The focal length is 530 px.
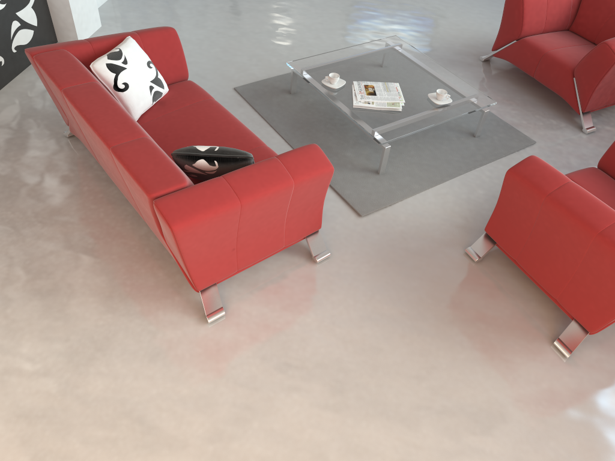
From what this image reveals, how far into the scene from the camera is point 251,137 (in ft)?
10.5

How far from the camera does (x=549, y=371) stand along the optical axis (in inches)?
105

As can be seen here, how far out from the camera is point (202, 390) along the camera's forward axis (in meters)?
2.46

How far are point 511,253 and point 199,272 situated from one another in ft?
5.70

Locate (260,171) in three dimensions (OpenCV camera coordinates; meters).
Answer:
(-0.22, -0.28, 2.50)

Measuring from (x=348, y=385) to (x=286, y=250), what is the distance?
0.91m

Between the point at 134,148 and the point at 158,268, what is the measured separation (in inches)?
29.3

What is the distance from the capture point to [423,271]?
3.08 meters

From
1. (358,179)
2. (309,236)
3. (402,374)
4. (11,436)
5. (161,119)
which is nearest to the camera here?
(11,436)

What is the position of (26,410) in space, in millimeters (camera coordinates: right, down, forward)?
(-1228, 789, 2329)

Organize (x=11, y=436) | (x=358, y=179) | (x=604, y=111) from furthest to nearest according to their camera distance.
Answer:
(x=604, y=111) > (x=358, y=179) > (x=11, y=436)

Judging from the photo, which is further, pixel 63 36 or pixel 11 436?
pixel 63 36

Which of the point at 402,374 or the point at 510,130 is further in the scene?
the point at 510,130

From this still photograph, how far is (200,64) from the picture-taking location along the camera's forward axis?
14.8 ft

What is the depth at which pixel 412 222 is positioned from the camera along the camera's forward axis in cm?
336

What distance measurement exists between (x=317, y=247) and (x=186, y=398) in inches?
43.4

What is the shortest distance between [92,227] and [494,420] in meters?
2.40

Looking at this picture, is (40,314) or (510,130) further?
(510,130)

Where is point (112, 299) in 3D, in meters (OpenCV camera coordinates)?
(-1.01, 0.36, 2.77)

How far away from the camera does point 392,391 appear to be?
2530 millimetres

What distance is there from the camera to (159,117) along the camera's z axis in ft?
10.8

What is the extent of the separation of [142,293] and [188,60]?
249cm

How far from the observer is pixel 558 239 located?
2.67m
